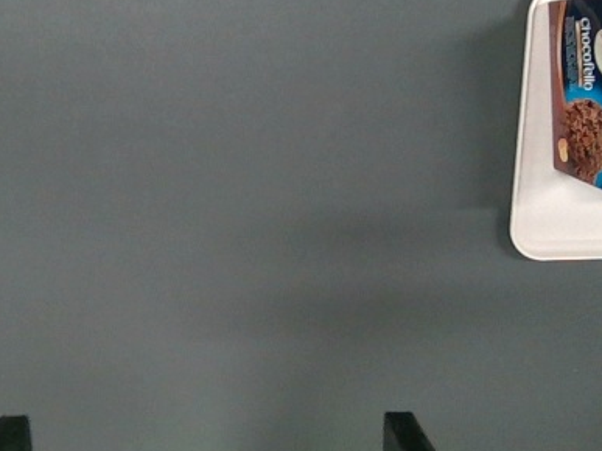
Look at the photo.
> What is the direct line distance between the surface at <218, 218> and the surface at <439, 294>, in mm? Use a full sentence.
A straight line from the surface at <218, 218> to the surface at <439, 294> would be 223 millimetres long.
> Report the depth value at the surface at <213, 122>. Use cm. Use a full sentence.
The distance between the lens and the surface at <213, 122> is 51.9 centimetres.
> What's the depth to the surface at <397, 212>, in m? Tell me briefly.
The surface at <397, 212> sits 0.563 metres from the camera.
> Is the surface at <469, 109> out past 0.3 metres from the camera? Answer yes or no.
yes
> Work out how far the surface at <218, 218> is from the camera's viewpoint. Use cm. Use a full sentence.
The camera is separated from the surface at <218, 218> by 55.2 centimetres.
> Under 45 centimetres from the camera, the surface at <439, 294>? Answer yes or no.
no
